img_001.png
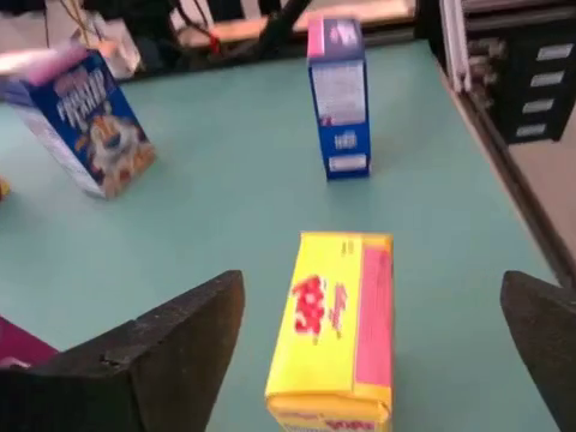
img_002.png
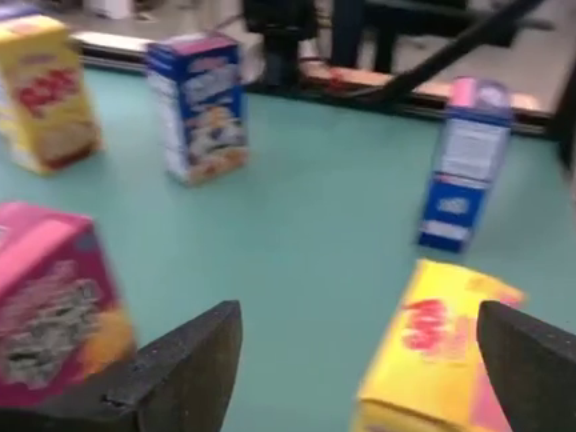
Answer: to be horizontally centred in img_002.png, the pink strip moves right.
